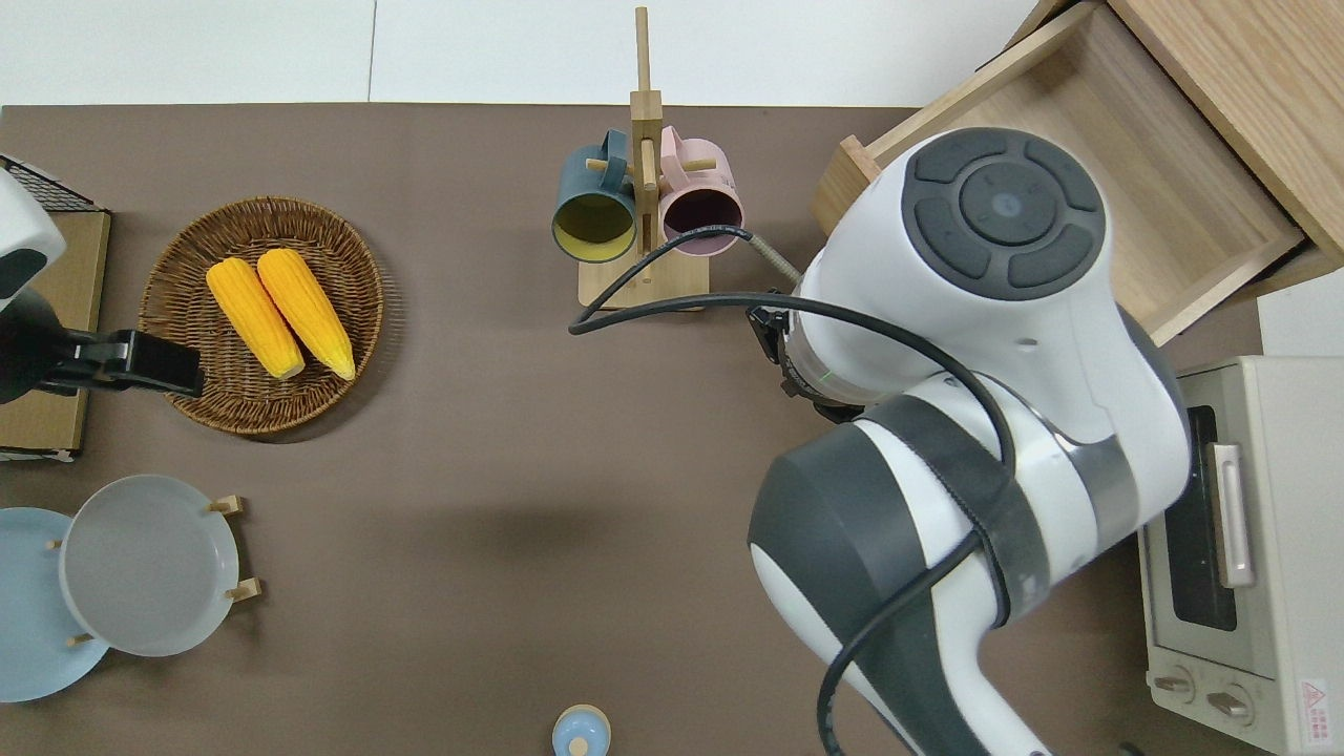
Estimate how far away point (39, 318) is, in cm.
40.3
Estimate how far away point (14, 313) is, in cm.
38.8
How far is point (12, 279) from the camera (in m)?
0.355
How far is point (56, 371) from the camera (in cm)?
43.4
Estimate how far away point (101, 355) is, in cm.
43.1
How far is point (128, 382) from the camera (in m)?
0.466
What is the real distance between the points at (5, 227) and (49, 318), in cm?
8.2
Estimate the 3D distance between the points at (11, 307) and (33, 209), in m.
0.065
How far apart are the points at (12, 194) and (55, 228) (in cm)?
2.2
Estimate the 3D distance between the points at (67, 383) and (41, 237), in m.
0.128
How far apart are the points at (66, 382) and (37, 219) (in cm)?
13.1
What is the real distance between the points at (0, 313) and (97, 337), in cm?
7.7
